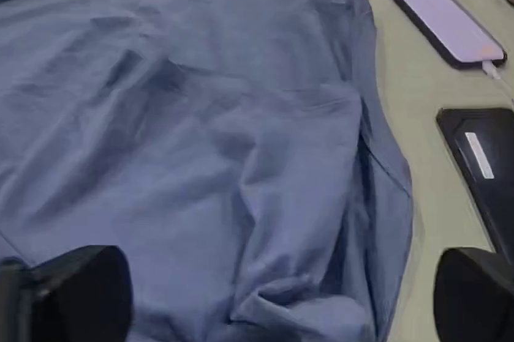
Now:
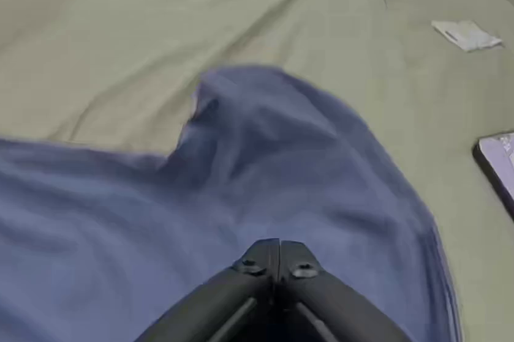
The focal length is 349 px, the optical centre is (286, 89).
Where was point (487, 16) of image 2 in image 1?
out of view
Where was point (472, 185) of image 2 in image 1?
[381, 4]
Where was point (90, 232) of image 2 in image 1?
[97, 13]
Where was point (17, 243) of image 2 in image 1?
[42, 25]
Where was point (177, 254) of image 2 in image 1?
[156, 17]
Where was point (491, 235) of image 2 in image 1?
[393, 29]
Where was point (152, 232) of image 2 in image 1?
[140, 9]
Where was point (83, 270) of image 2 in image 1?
[89, 28]
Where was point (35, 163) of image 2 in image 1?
out of view
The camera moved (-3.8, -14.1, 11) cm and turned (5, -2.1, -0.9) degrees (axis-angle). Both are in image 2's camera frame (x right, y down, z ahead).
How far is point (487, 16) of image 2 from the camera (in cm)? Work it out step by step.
Match in image 1: out of view, so can't triangulate
Estimated depth ≈ 56.3 cm
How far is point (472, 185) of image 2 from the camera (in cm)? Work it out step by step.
Match in image 1: (381, 4)
Lens distortion: too large to triangulate
Estimated depth ≈ 26.0 cm
